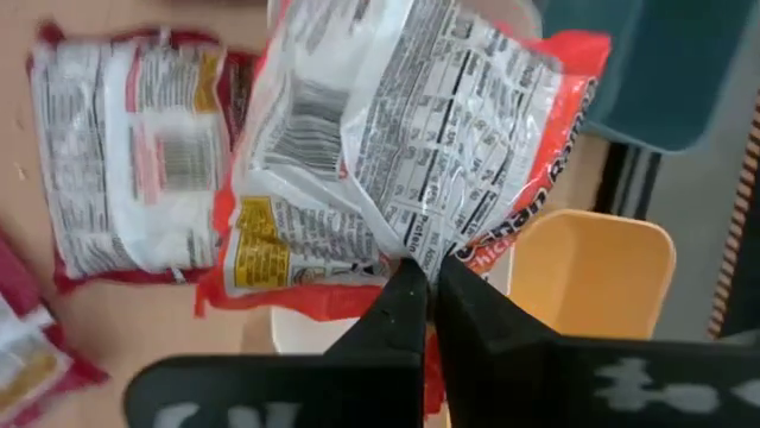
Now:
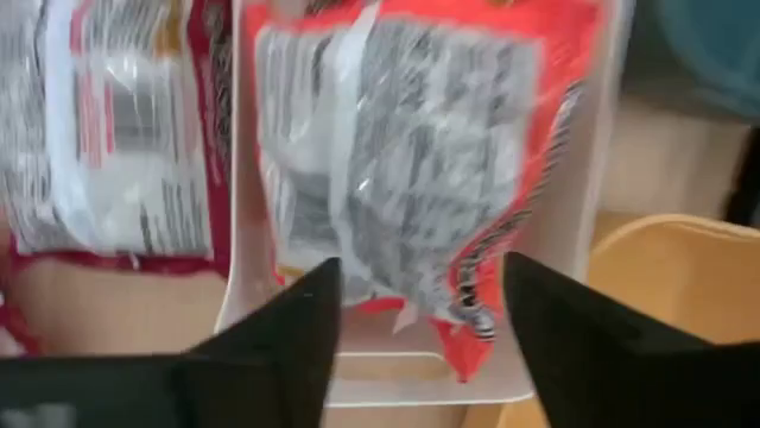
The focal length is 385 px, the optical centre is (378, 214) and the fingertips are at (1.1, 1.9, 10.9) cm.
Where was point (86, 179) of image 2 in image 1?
[143, 212]
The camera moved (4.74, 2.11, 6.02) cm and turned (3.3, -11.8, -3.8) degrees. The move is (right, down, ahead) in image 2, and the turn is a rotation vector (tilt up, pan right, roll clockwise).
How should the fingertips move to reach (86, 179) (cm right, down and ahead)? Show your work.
Match in image 1: (143, 212)
Lens distortion: small
Without the rotation = (143, 212) rotated by (-3.3, 11.8, 3.8) degrees = (241, 222)
Parallax in x = 241 − 86 = 155 px
Pixels from centre = 241 − 378 = -137 px
Depth = (focal length × move right − pixels from centre × move ahead) / parallax = (385 × 4.74 − (-137) × 6.02) / 155 = (1824.9 − (-824.74)) / 155 = 2649.64 / 155 = 17.1 cm
Right of the camera ≈ -13.2 cm
Down from the camera ≈ -1.6 cm
From the fingertips = (right, down, depth) − fingertips = (-13.2, -1.6, 17.1) − (1.1, 1.9, 10.9) = (-14.3, -3.5, 6.2) cm
Between the fingers? no
